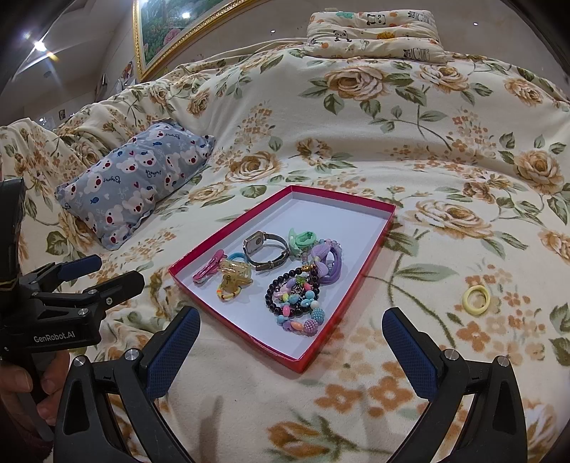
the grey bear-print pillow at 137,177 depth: 0.528 m
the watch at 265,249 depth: 0.318 m
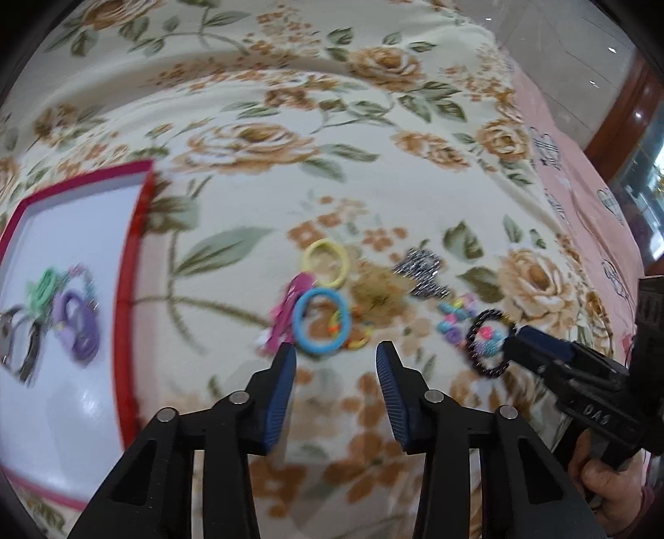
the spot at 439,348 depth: 0.166 m
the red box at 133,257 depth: 0.145 m
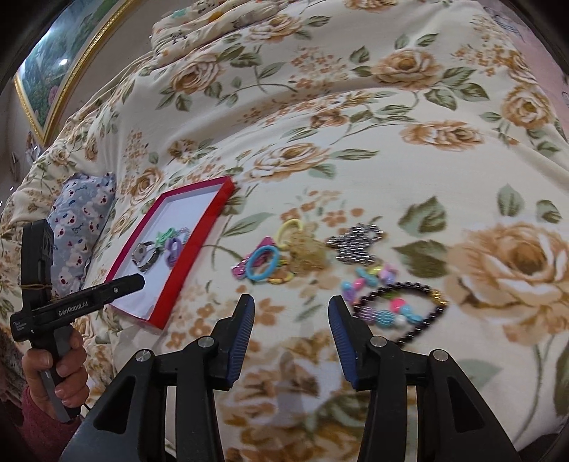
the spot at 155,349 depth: 0.207 m
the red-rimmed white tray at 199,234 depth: 0.307 m
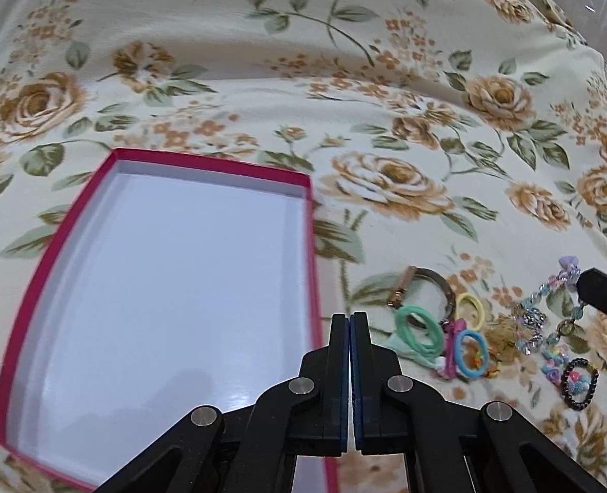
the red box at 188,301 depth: 0.221 m
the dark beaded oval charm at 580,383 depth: 0.192 m
